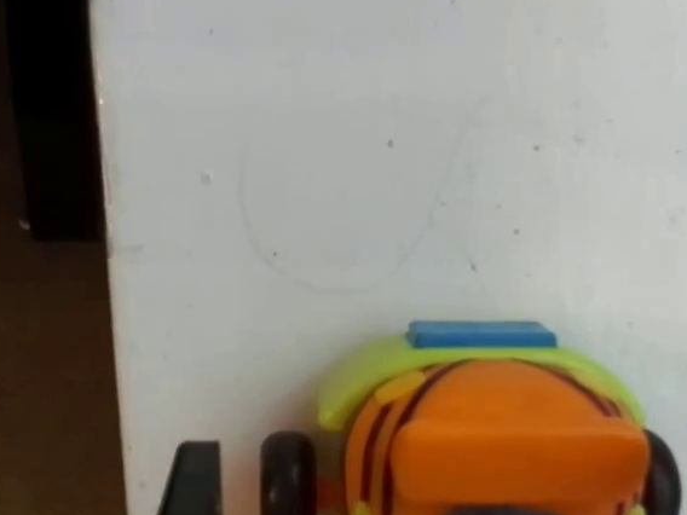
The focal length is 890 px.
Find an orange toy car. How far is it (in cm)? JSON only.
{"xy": [503, 492], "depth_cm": 16.1}
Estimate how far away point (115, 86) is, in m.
0.197
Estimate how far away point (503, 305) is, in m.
0.209
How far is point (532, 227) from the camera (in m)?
0.206
